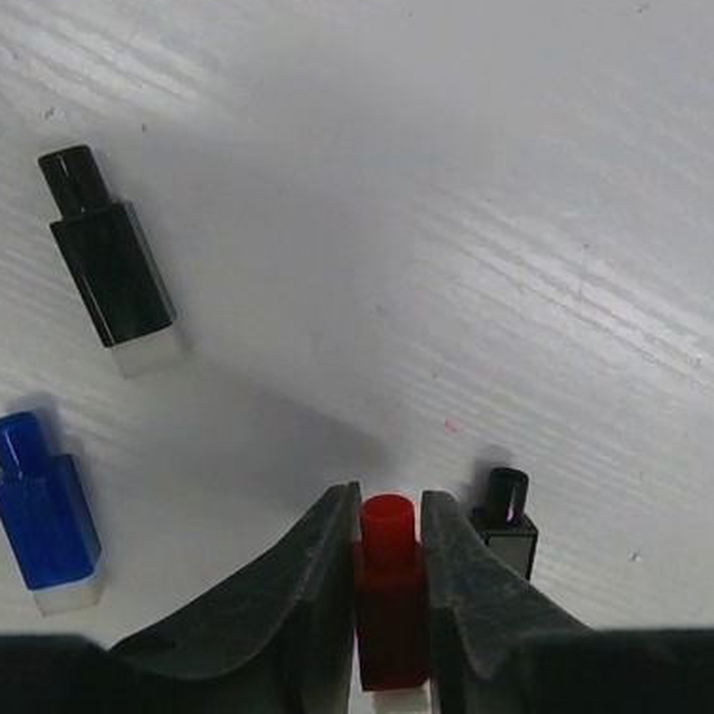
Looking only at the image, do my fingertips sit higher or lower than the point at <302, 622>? Higher.
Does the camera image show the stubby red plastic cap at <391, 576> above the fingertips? Nope.
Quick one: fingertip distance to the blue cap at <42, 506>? 2.6 inches.
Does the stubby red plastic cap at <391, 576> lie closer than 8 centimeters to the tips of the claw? yep
